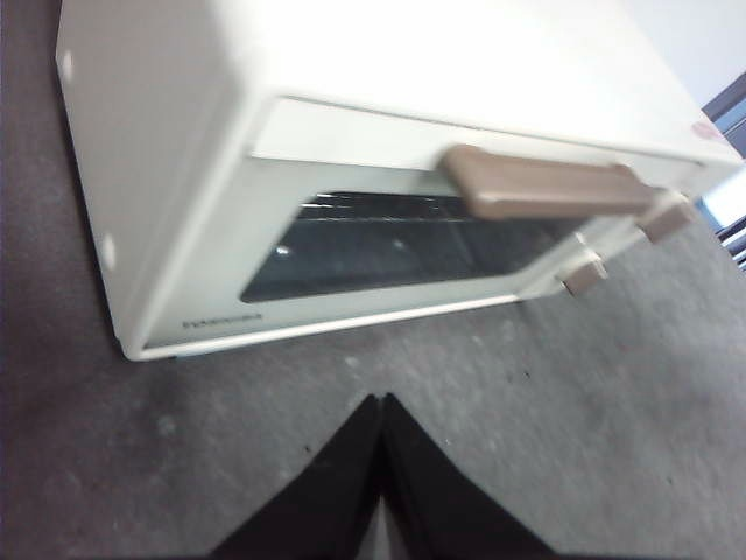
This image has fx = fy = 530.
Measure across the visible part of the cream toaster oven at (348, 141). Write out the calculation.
Real span ≈ 37.7 cm
Opposite edges: (81, 184), (682, 88)
Span in pixels = √((682 - 81)² + (184 - 88)²) = 609 px
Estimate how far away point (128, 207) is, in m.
0.22
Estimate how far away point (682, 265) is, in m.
0.76
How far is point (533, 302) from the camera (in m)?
0.51
